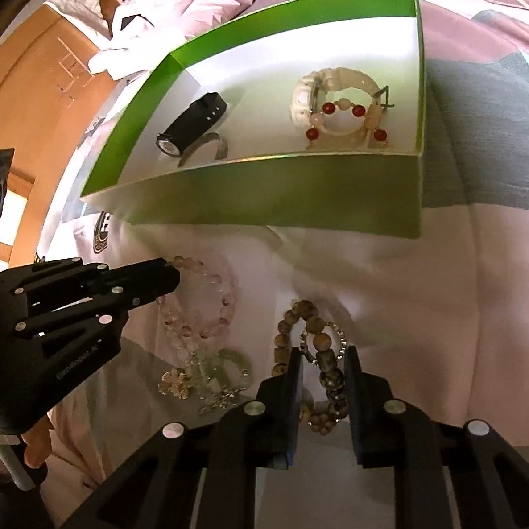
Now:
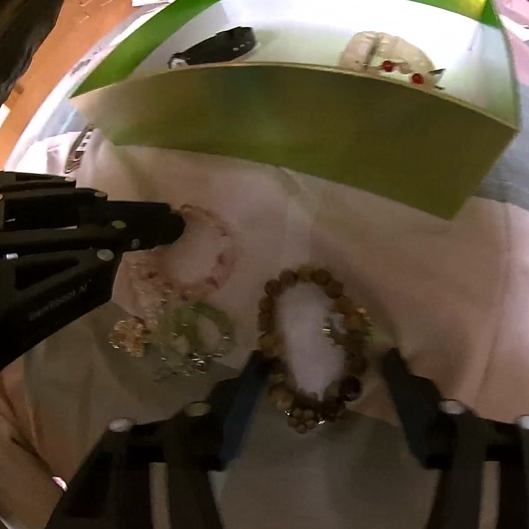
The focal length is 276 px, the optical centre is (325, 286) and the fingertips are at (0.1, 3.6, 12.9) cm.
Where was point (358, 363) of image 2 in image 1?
[334, 377]
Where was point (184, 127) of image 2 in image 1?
[181, 207]
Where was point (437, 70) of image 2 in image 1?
[381, 90]
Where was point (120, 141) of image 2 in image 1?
[135, 221]
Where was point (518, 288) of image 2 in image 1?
[497, 284]
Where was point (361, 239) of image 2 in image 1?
[338, 274]
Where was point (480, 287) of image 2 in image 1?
[455, 292]
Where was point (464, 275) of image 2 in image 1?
[435, 286]
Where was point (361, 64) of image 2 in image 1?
[306, 113]
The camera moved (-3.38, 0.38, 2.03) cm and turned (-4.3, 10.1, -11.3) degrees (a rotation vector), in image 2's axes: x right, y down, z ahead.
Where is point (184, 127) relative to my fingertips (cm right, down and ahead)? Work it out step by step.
Match in image 1: (181, 207)
Lens distortion: too large to triangulate
Estimated depth ≈ 12.2 cm
Right of the camera ≈ -8.0 cm
Down from the camera ≈ -9.0 cm
Offset = (right, down, depth) - fingertips = (-8.0, -9.0, 12.2) - (0.1, 3.6, 12.9) = (-8.1, -12.6, -0.7) cm
Between the fingers? no
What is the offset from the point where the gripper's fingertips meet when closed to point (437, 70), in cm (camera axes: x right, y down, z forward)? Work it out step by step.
Match in image 1: (381, 90)
Lens distortion: too large to triangulate
Estimated depth ≈ 12.4 cm
Right of the camera ≈ 7.2 cm
Down from the camera ≈ -13.8 cm
Offset = (right, down, depth) - fingertips = (7.2, -13.8, 12.4) - (0.1, 3.6, 12.9) = (7.1, -17.4, -0.5) cm
Between the fingers? no
